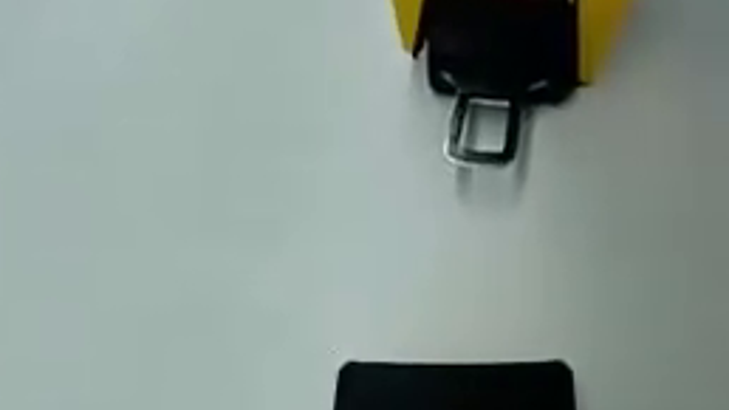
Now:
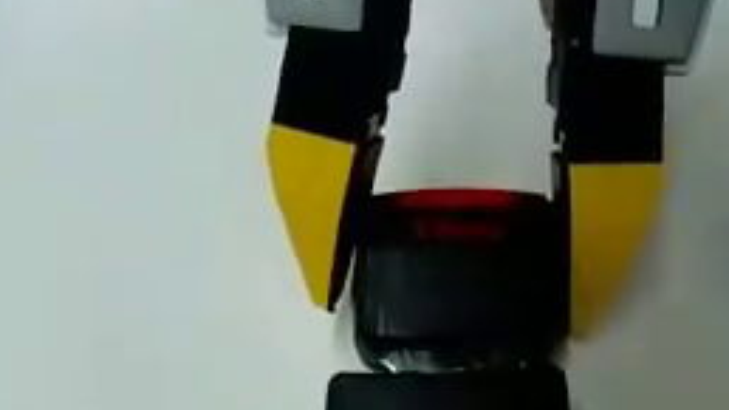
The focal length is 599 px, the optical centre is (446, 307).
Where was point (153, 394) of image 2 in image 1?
[166, 376]
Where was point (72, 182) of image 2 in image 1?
[94, 162]
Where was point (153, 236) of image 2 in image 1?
[174, 219]
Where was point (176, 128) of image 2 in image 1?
[201, 113]
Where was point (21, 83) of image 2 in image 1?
[48, 61]
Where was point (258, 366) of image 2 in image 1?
[272, 353]
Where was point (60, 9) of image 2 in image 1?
out of view
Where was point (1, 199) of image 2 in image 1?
[23, 176]
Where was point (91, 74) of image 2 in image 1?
[118, 56]
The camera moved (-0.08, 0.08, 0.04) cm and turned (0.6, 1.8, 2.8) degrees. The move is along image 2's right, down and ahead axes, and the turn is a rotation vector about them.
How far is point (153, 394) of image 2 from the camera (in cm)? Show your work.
In image 1: (166, 376)
Lens distortion: too large to triangulate
Depth ~ 15.3 cm
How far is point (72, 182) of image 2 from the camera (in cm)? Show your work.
In image 1: (94, 162)
Lens distortion: too large to triangulate
Depth ~ 20.1 cm
